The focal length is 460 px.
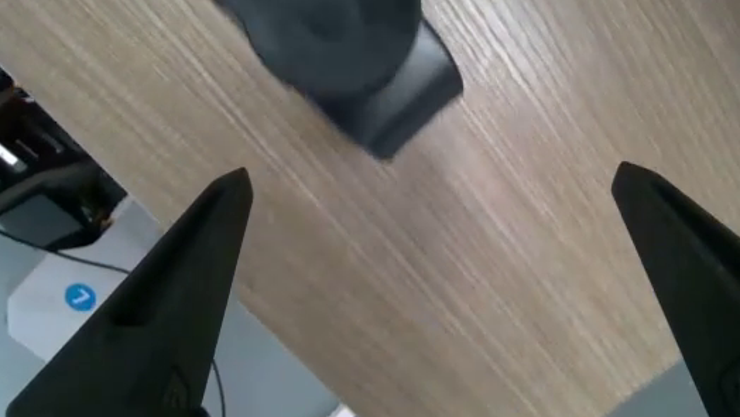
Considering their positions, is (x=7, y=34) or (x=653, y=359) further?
(x=653, y=359)

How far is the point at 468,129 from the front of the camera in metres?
0.224

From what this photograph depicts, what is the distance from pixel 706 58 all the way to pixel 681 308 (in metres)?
0.192

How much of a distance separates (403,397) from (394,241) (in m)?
0.096

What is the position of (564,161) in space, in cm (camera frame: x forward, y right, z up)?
(23.0, 10.0, 2.4)

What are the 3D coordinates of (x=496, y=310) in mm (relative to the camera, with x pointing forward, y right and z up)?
(252, 70, -56)

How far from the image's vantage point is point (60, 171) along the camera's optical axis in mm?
766

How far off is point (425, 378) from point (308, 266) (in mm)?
95

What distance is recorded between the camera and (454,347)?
0.258m

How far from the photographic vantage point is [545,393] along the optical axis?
268 mm

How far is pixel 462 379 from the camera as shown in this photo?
0.868 feet

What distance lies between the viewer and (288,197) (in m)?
0.231

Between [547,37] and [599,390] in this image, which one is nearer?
[547,37]

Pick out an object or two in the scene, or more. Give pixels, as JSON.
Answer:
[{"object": "dark bottle", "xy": [339, 23]}]

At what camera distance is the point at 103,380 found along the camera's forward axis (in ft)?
0.221

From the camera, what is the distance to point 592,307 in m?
0.254

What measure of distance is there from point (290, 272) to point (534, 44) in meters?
0.165
